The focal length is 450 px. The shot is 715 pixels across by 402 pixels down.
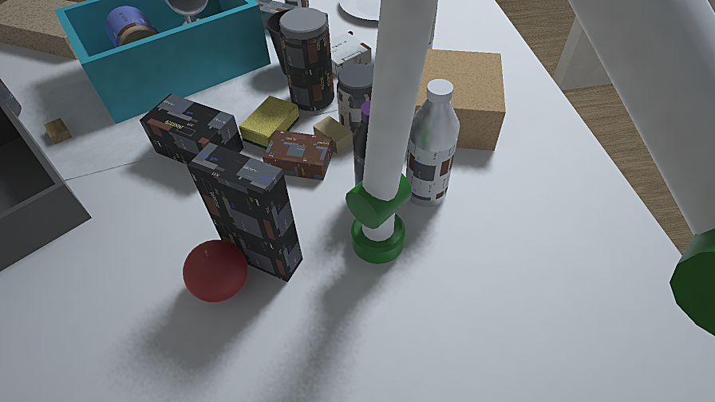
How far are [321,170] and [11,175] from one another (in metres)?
0.49

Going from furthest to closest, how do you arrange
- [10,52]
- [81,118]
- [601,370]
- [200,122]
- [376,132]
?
[10,52] > [81,118] > [200,122] > [601,370] > [376,132]

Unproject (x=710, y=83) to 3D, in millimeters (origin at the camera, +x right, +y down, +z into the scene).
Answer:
(132, -44, 169)

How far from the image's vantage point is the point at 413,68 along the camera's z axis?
0.36m

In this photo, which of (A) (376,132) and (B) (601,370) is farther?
(B) (601,370)

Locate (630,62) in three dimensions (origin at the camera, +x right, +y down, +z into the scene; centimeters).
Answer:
(11.0, -5.6, 18.3)

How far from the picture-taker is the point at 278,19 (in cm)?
81.9

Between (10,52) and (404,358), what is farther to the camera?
(10,52)

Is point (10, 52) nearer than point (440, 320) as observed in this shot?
No

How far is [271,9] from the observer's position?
3.046 ft

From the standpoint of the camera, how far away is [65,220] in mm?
627

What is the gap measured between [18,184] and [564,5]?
268.5 cm

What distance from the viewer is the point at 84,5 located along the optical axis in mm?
803

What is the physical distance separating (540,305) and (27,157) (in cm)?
80.4

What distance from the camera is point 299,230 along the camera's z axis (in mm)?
632

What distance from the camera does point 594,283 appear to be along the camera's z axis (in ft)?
1.87

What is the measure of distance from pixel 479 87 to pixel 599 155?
8.59 inches

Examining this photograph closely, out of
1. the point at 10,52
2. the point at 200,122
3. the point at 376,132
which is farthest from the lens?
the point at 10,52

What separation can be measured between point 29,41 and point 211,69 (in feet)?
1.38

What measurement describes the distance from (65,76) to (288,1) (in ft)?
1.54

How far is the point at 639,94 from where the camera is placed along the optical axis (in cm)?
18.5

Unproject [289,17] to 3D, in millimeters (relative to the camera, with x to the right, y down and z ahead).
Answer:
(-104, -280, 692)

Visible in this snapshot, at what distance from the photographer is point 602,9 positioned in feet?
0.60
